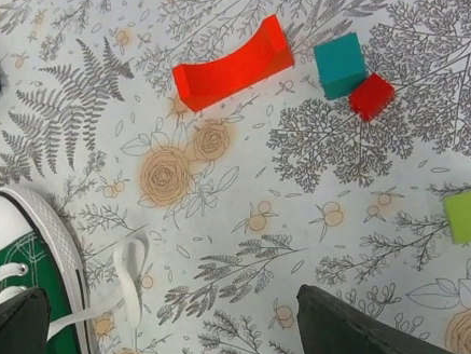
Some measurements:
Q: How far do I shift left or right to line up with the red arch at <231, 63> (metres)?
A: right 0.039m
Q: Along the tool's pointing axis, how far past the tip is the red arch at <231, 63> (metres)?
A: 0.213m
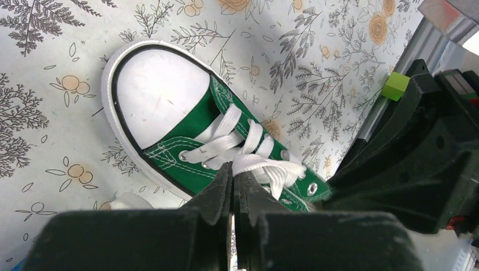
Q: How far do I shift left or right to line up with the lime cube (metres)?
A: right 0.211m
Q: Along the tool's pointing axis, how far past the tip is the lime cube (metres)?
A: 0.183m
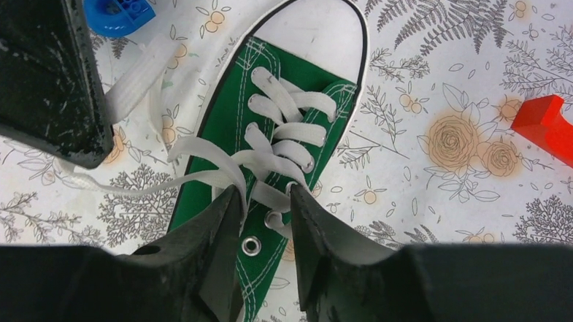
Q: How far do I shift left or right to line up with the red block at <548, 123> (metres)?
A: right 0.199m
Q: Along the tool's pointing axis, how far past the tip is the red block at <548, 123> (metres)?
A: 0.076m
